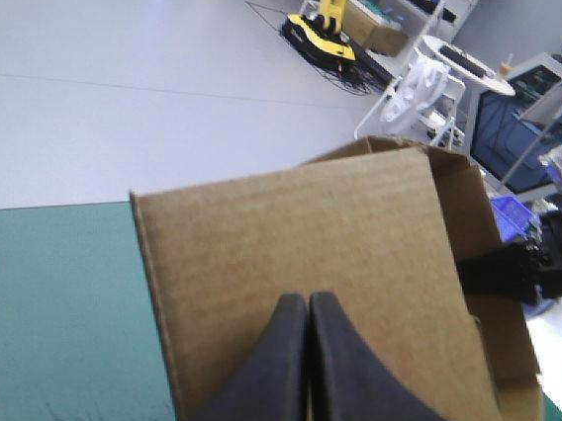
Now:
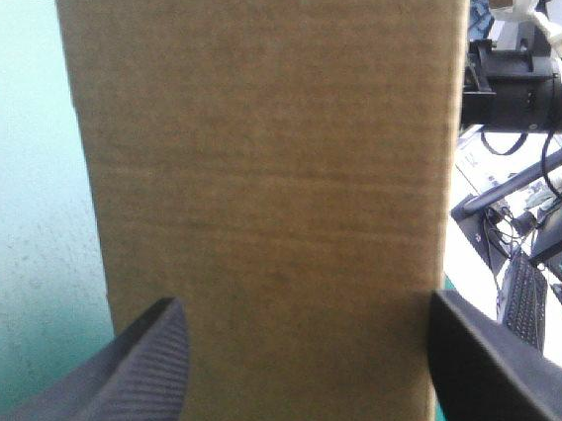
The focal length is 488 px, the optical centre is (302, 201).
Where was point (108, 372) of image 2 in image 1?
on the gripper
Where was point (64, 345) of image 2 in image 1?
out of view
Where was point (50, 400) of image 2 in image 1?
on the gripper
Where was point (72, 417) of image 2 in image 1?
on the gripper
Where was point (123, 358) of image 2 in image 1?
on the gripper
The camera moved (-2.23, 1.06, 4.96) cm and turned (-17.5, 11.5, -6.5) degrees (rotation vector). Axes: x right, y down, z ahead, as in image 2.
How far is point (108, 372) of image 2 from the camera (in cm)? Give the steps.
Same point in image 1: it moves with the camera, so can't triangulate
Depth by eye ≈ 8.3 cm
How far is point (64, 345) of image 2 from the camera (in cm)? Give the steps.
Same point in image 1: out of view, so can't triangulate
Depth by eye ≈ 37.1 cm
